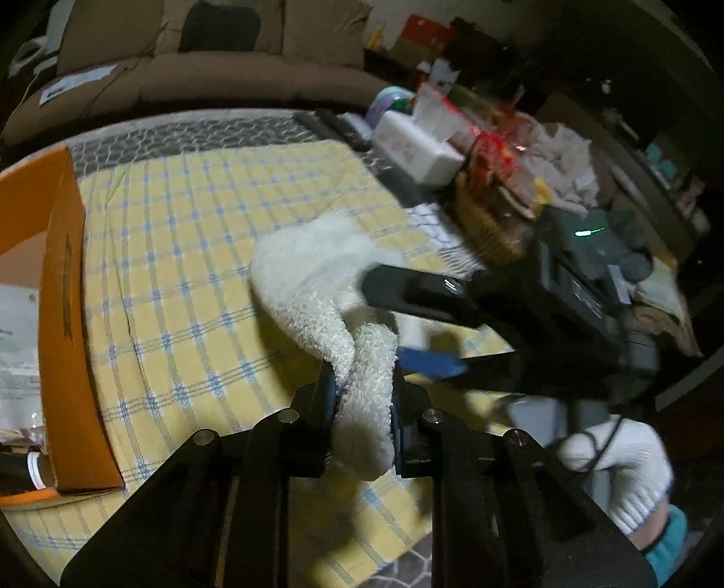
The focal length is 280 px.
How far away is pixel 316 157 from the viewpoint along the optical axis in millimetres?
418

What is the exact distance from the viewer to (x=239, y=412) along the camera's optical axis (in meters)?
0.18

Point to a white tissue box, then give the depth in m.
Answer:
(421, 149), 0.441 m

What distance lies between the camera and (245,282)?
245mm

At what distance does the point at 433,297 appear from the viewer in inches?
4.06

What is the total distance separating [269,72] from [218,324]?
1.04 metres

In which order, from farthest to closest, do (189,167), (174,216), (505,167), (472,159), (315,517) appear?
(472,159), (505,167), (189,167), (174,216), (315,517)

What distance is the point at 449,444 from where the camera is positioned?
0.07 metres

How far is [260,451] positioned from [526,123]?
0.81 m

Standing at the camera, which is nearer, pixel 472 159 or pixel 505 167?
pixel 505 167

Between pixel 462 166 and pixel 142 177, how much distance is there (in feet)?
1.80

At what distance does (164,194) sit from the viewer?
0.26m

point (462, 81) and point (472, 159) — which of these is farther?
point (462, 81)

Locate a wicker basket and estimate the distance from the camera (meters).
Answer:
(484, 222), 0.384 meters

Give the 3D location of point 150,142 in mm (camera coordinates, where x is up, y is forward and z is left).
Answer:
(238, 303, 334)

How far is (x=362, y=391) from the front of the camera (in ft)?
0.33

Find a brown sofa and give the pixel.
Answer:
(181,73)

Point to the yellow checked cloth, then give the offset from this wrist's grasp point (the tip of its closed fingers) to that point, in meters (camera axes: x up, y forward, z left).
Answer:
(181, 235), offset (0.093, 0.113, 0.184)

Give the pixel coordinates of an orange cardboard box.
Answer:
(50, 281)

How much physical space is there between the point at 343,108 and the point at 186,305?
116.7 centimetres

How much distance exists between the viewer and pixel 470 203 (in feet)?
1.33

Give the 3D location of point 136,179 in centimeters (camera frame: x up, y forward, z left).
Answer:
(14.5, 25.2, 28.7)

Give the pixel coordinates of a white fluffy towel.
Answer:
(317, 281)
